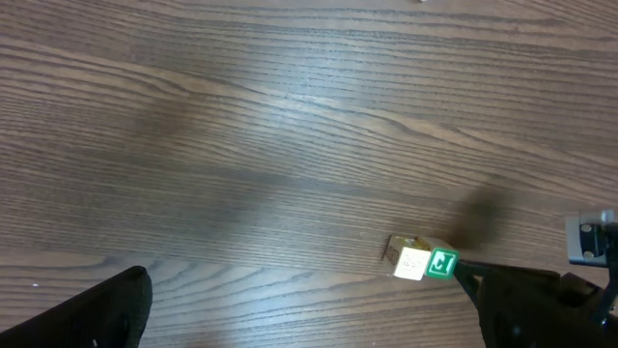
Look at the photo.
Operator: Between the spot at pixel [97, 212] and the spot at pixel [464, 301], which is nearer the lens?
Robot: the spot at pixel [97, 212]
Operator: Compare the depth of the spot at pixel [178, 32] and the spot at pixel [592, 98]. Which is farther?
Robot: the spot at pixel [592, 98]
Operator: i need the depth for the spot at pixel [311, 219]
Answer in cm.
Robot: about 29.7 centimetres
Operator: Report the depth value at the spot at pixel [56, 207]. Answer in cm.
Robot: about 24.9 centimetres
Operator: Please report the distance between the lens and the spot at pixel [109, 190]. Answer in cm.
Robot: about 25.5 centimetres
